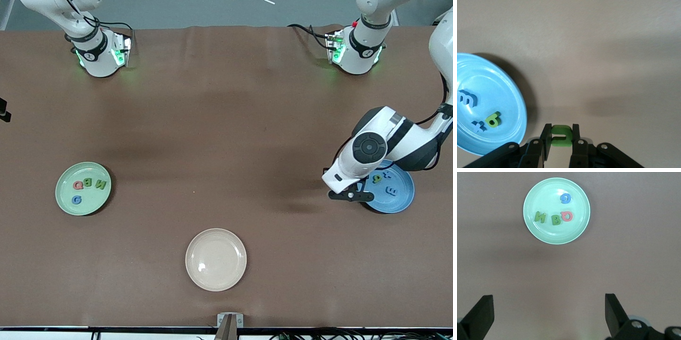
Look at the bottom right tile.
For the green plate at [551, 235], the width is 19.9 cm.
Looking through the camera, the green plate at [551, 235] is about 58.6 cm away.
